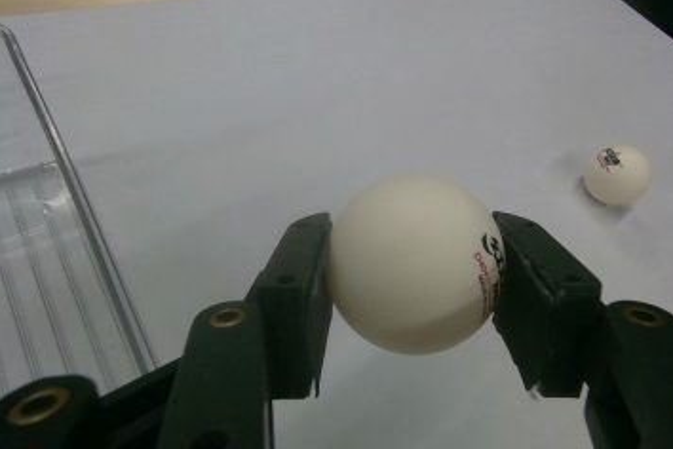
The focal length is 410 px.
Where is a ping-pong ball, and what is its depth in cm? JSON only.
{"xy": [618, 172], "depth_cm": 26.0}
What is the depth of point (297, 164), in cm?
24.0
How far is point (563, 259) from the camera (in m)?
0.068
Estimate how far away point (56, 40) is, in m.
0.242
